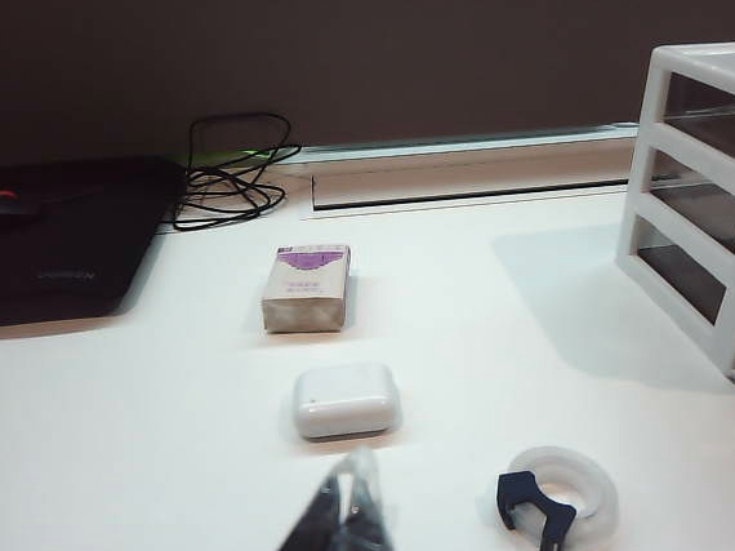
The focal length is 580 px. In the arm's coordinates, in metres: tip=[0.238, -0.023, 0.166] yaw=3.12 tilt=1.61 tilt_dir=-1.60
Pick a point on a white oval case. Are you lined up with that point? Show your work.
White oval case: pixel (346, 399)
Spot straight below the gripper: below the picture
Error right in the picture ≈ -0.027 m
Error up in the picture ≈ 0.173 m
Picture right, in the arm's axes = (cos(yaw), sin(yaw)) = (cos(3.12), sin(3.12)) = (-1.000, 0.022)
Picture up, in the arm's axes = (-sin(yaw), cos(yaw)) = (-0.022, -1.000)
Move = error right × picture right + error up × picture up = -0.027 × (-1.000, 0.022) + 0.173 × (-0.022, -1.000) = (0.023, -0.174) m
New position = tip + move = (0.238, -0.023) + (0.023, -0.174) = (0.261, -0.197) m
Length of the move = √(0.023² + (-0.174)²) = 0.176 m
Lined up (within 0.02 m)? 0.176 ≥ 0.02, so no
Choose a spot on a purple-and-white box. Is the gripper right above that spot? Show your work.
Purple-and-white box: pixel (307, 287)
Spot straight below the gripper: below the picture
Error right in the picture ≈ -0.061 m
Error up in the picture ≈ 0.272 m
Picture right, in the arm's axes = (cos(yaw), sin(yaw)) = (cos(3.12), sin(3.12)) = (-1.000, 0.022)
Picture up, in the arm's axes = (-sin(yaw), cos(yaw)) = (-0.022, -1.000)
Move = error right × picture right + error up × picture up = -0.061 × (-1.000, 0.022) + 0.272 × (-0.022, -1.000) = (0.055, -0.273) m
New position = tip + move = (0.238, -0.023) + (0.055, -0.273) = (0.293, -0.296) m
Length of the move = √(0.055² + (-0.273)²) = 0.278 m
Lined up (within 0.02 m)? 0.278 ≥ 0.02, so no
